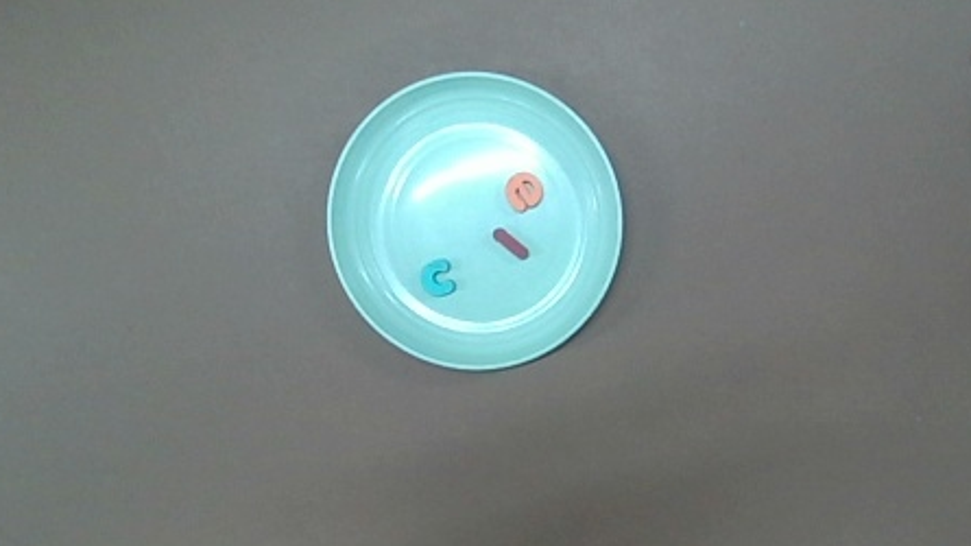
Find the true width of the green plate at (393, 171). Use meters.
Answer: 0.198
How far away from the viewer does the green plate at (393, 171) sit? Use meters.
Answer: 0.577
